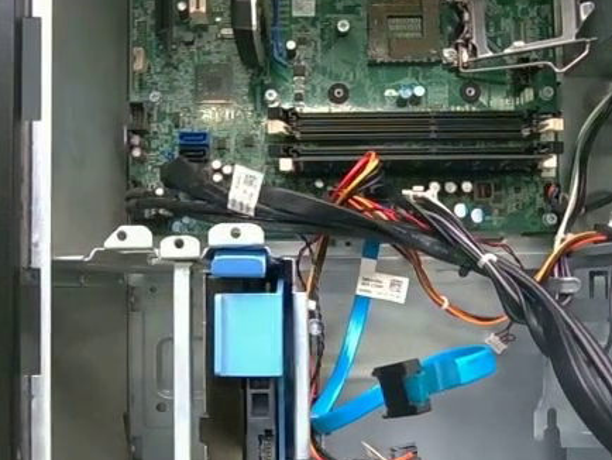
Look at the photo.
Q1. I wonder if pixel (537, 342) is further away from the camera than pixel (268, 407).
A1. yes

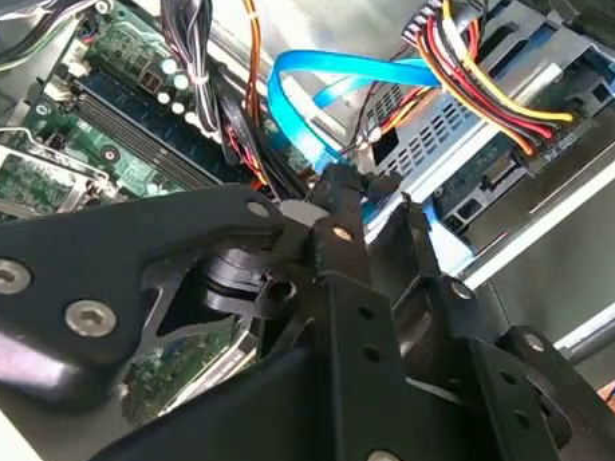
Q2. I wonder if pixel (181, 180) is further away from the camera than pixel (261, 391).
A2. yes

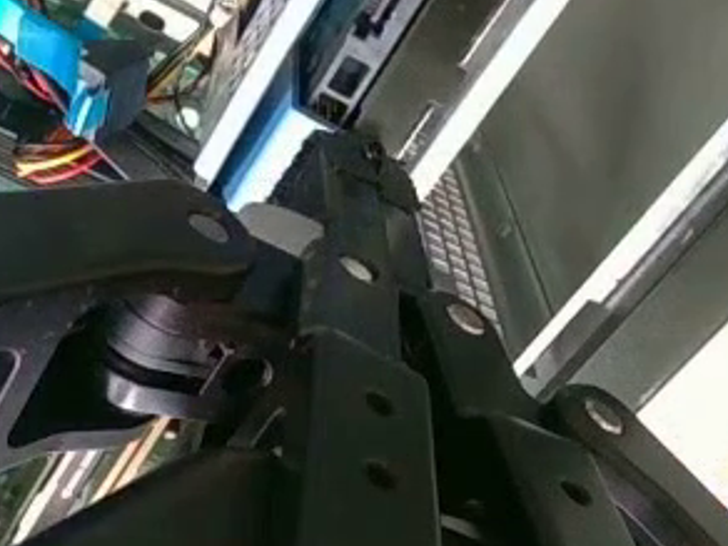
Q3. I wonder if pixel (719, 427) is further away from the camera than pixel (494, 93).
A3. yes

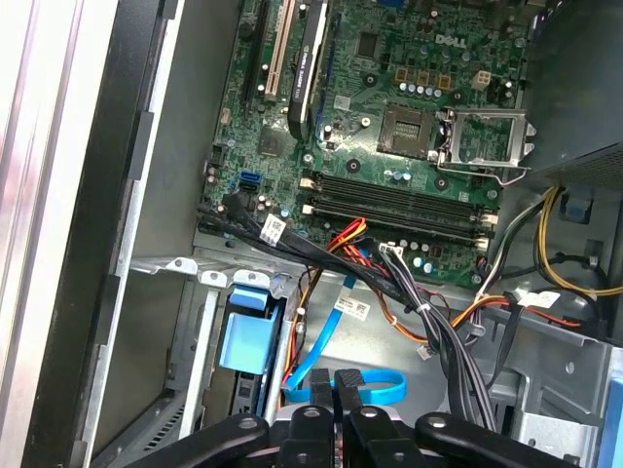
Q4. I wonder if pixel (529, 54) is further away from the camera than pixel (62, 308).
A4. yes

